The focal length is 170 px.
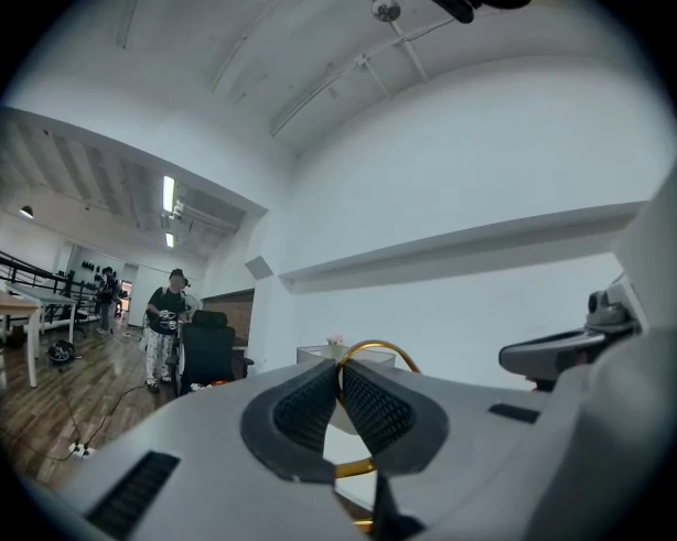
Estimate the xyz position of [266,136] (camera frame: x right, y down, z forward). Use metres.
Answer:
(-0.825, -1.562, 1.529)

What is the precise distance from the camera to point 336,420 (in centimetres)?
42.0

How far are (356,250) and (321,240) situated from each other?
325 mm

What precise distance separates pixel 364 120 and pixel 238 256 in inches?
102.03

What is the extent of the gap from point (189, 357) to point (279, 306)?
3.115ft

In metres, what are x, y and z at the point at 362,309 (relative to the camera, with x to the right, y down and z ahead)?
(0.139, 0.226, 0.952)

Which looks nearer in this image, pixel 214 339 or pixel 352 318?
pixel 352 318

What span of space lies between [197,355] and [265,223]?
1.36 m

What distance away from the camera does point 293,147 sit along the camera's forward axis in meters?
1.75

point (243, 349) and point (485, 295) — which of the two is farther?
point (243, 349)

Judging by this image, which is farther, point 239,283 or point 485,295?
point 239,283

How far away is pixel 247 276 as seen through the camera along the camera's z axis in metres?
2.05

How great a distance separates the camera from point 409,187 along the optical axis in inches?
30.52

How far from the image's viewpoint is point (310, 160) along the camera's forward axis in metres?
1.63

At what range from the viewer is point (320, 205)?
1.24 meters

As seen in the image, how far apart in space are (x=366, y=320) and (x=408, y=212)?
0.61 m

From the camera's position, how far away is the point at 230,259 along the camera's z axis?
2.85 meters

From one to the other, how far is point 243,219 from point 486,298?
375.1 centimetres

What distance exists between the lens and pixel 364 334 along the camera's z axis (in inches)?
35.41

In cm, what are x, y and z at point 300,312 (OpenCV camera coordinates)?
(-30.9, 34.1, 130.8)

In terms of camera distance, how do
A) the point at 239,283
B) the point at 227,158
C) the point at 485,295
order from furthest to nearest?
the point at 239,283
the point at 227,158
the point at 485,295

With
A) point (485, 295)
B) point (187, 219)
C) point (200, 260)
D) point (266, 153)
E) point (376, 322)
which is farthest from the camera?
point (200, 260)

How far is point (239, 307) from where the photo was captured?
232.8 cm
